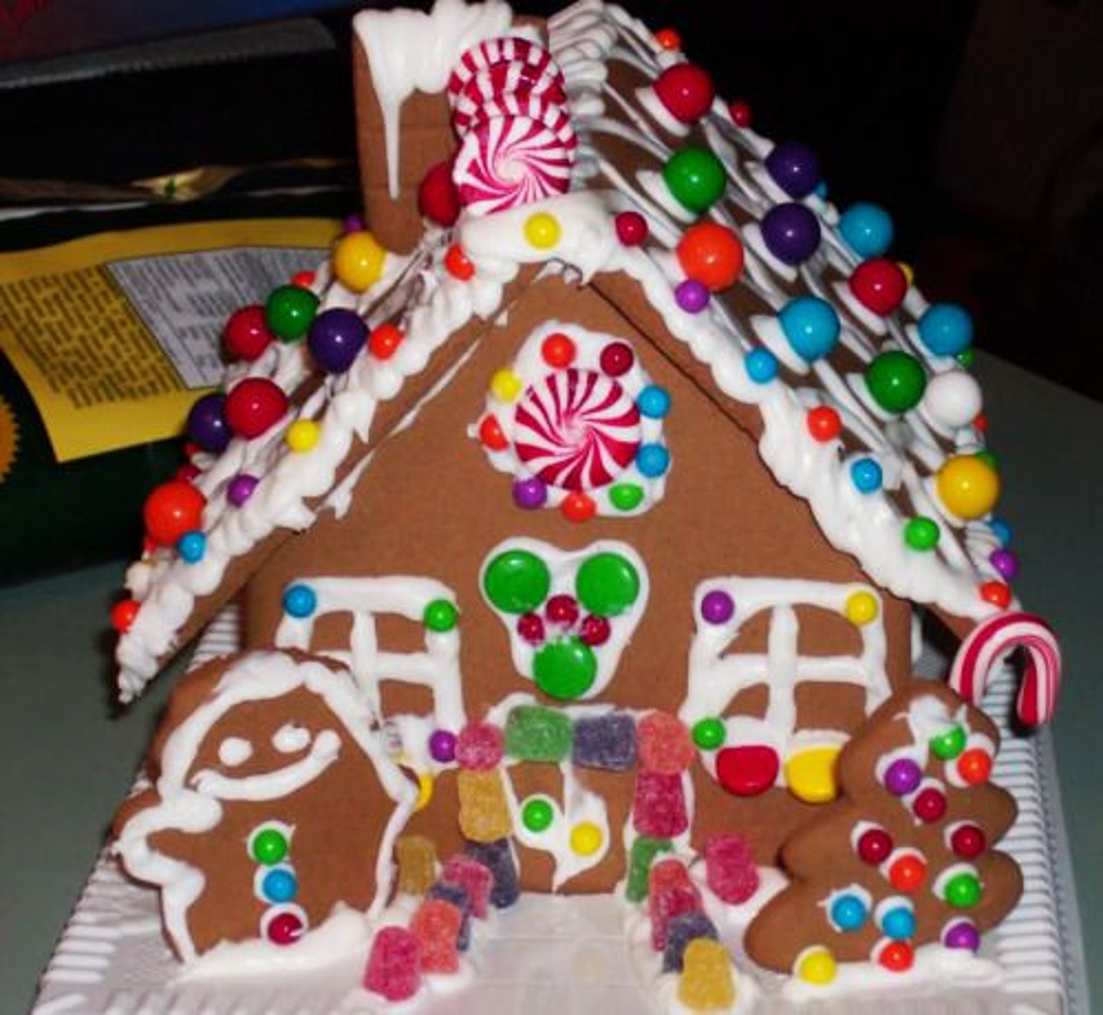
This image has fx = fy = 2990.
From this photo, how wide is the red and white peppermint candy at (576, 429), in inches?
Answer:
approx. 1 inch
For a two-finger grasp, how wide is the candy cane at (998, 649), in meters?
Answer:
approx. 0.02 meters
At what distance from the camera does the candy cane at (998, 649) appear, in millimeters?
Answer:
approx. 582 millimeters
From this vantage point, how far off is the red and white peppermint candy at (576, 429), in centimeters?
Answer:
approx. 58 centimeters
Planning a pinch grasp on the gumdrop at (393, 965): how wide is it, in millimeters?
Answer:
approx. 10 millimeters
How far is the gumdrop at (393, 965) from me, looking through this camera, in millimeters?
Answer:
approx. 590 millimeters
